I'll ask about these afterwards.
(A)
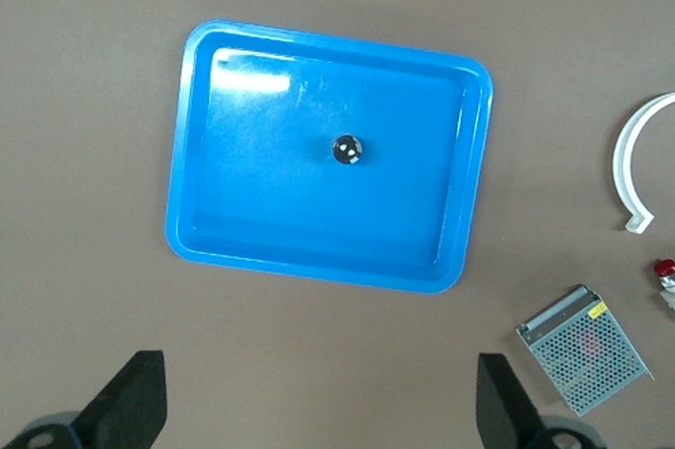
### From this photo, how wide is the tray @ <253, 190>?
Approx. 13.1 inches

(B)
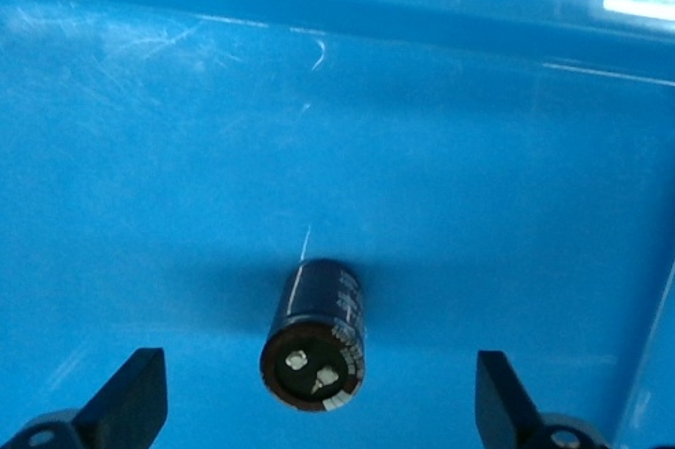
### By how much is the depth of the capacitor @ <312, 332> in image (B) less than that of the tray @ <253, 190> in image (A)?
18.0 inches

